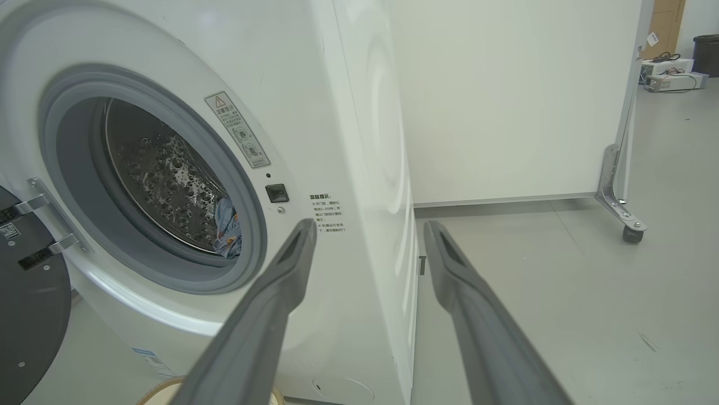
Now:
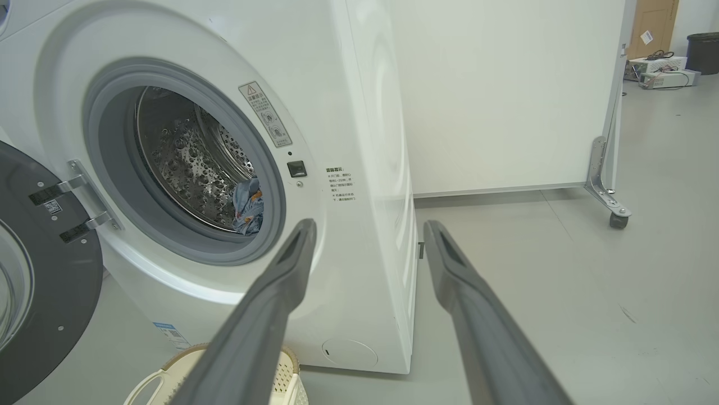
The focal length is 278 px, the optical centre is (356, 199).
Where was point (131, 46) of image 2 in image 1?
[82, 52]
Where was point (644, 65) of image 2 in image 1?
[649, 67]
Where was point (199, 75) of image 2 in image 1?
[161, 85]
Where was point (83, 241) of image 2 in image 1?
[46, 267]
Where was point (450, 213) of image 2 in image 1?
[453, 224]
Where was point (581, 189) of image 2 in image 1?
[592, 200]
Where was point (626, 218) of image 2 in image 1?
[641, 232]
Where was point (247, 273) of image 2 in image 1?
[229, 301]
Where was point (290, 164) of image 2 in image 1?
[268, 188]
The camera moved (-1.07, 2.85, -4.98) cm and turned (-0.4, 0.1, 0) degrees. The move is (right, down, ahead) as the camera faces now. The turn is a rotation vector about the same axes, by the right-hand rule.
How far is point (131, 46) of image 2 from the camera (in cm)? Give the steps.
Same point in image 1: (82, 52)
Lens distortion: too large to triangulate
Depth by eye ~ 30.3 cm
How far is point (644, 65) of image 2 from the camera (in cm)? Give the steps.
Same point in image 1: (649, 67)
Lens distortion: too large to triangulate
Depth by eye ~ 183.4 cm
